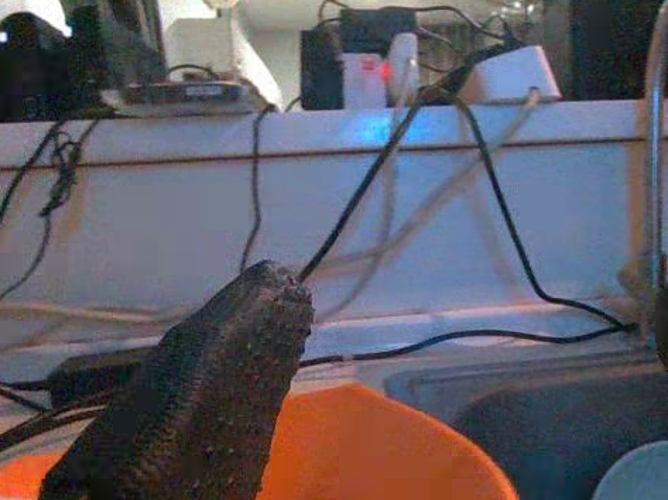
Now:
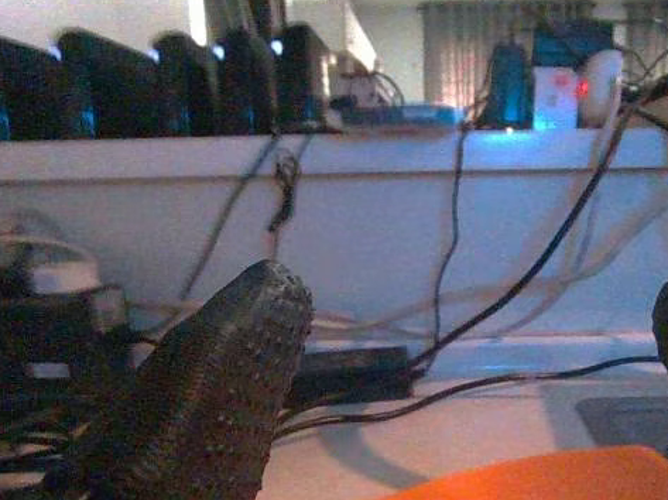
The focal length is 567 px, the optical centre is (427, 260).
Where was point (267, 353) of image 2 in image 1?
on the gripper
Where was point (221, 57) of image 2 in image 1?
[4, 43]
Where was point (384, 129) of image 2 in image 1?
[174, 111]
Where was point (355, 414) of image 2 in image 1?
hidden
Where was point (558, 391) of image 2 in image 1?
[370, 370]
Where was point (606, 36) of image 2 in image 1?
[411, 23]
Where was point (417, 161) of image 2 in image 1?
[213, 145]
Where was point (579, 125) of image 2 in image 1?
[387, 109]
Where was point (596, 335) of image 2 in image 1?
[419, 314]
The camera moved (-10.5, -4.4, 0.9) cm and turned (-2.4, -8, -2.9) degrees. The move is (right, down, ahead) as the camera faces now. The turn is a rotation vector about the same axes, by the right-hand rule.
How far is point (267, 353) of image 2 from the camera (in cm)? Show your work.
Same point in image 1: it moves with the camera, so can't triangulate
Depth ~ 8.4 cm
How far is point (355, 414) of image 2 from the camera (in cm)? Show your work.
Same point in image 1: hidden, so can't triangulate
Depth ~ 49.4 cm
